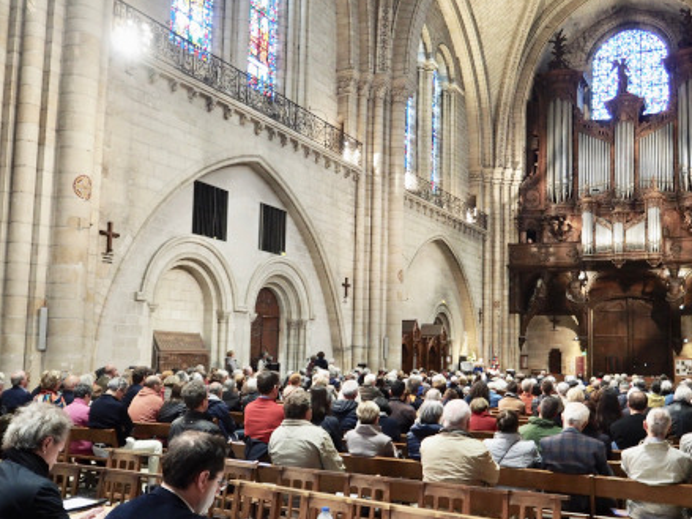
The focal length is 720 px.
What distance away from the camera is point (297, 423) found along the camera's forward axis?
5.27 m

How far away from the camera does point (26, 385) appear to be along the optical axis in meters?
8.59

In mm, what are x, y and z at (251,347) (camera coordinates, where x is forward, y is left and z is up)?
(16318, 2145, -2008)

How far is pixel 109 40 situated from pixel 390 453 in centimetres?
875

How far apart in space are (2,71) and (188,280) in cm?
525

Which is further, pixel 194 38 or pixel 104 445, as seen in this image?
pixel 194 38

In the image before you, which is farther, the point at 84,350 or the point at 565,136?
the point at 565,136

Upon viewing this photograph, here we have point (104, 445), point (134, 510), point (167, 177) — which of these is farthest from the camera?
point (167, 177)

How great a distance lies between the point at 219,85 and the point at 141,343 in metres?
5.37

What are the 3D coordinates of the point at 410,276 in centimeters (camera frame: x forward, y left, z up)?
(2267, -204, -55)

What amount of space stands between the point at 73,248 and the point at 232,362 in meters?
3.84

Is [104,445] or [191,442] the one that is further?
[104,445]

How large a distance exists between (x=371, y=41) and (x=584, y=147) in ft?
36.7

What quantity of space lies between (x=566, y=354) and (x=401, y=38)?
13.6 metres

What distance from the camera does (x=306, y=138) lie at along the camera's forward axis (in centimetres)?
1705

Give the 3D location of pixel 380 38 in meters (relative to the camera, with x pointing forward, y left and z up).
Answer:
(19.89, -0.95, 5.98)

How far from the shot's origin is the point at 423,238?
75.4 feet

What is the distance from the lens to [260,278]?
15.9 m

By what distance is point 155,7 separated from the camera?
13699mm

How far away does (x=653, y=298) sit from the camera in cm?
2508

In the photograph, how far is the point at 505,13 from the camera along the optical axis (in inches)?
1041

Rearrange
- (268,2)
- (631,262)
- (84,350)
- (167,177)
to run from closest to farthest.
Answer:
(84,350)
(167,177)
(268,2)
(631,262)

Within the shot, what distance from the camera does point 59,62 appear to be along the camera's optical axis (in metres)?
10.8
